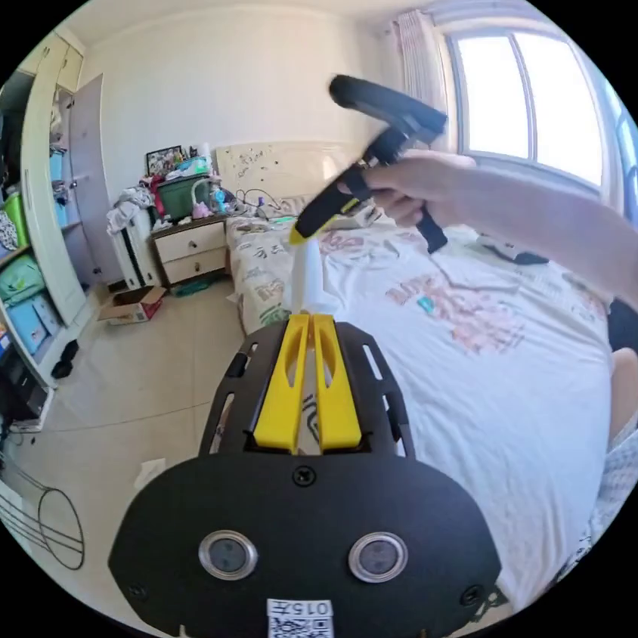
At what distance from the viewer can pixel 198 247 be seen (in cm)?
128.1

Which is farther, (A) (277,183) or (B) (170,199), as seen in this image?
(A) (277,183)

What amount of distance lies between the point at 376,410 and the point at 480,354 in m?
0.284

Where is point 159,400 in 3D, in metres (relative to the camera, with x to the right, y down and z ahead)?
(-0.664, 0.352, 0.701)

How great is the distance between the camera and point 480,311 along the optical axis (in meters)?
0.333

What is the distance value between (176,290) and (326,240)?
4.092ft

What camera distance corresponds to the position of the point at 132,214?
973 mm

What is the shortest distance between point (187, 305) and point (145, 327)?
1.078 feet

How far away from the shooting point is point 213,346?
961 millimetres

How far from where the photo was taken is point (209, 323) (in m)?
1.114

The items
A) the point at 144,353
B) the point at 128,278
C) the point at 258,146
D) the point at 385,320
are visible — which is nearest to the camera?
the point at 385,320

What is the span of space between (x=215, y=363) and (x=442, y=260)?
0.957 meters

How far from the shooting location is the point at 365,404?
72 millimetres

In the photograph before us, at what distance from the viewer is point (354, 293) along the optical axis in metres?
0.402

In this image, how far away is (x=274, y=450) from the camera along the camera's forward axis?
0.060 metres

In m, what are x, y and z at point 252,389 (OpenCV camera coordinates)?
(-0.025, 0.027, 0.075)

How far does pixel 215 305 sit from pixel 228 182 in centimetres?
113.2

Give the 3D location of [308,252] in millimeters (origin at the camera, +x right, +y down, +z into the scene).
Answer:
(-11, -70, 216)

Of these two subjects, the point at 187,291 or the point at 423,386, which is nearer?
the point at 423,386

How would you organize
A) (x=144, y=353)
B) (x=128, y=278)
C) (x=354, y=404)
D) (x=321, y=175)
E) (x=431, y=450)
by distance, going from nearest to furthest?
1. (x=354, y=404)
2. (x=431, y=450)
3. (x=144, y=353)
4. (x=128, y=278)
5. (x=321, y=175)

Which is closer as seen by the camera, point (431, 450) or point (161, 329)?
point (431, 450)

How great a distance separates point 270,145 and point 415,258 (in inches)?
73.39

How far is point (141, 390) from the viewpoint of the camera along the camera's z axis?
0.726 metres
